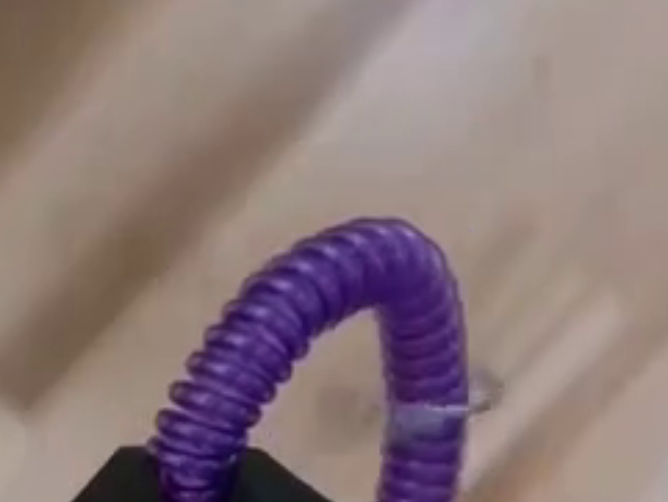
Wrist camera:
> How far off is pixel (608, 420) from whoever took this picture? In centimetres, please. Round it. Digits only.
23
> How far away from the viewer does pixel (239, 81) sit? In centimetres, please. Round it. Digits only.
21
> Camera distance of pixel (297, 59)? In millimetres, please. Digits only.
214
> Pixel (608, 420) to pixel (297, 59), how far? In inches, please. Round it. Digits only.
5
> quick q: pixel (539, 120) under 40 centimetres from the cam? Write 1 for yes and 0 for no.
1
